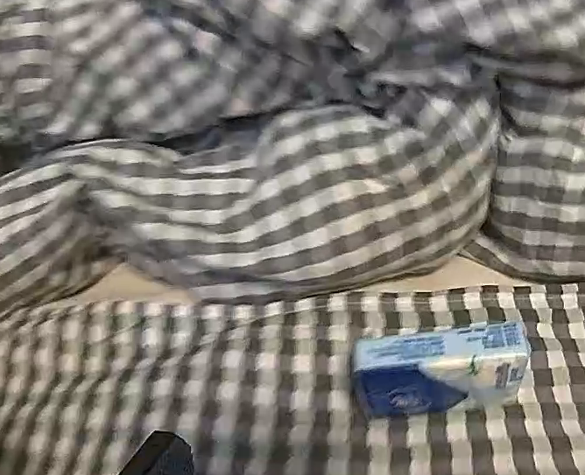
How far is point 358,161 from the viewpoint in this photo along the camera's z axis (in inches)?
11.60

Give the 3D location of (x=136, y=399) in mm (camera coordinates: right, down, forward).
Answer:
(-87, 84, 274)

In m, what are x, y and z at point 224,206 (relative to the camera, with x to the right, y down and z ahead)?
(-0.040, -0.018, 0.313)

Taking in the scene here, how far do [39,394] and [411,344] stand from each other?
0.729 ft

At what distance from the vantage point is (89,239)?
1.112 ft

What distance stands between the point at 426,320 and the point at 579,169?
12.0 centimetres

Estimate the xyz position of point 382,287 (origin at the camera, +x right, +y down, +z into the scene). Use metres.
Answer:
(0.051, 0.029, 0.305)

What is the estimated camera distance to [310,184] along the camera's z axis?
0.30 metres

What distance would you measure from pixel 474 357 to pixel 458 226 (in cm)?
10.7

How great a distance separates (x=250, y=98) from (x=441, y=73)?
10.5cm

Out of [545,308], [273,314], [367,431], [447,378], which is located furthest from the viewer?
[273,314]

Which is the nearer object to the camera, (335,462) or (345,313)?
(335,462)

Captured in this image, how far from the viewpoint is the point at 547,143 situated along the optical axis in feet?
0.89

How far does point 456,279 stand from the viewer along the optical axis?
0.31m

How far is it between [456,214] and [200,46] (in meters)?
0.17

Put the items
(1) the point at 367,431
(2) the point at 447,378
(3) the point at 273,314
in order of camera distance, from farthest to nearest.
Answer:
(3) the point at 273,314 > (1) the point at 367,431 > (2) the point at 447,378

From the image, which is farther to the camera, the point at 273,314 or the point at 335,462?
the point at 273,314

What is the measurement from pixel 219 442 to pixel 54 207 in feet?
0.58

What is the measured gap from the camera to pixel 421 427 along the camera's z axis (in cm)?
23.6

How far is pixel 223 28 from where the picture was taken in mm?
263

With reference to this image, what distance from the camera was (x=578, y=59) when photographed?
23.4 centimetres

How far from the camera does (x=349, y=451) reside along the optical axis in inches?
9.16
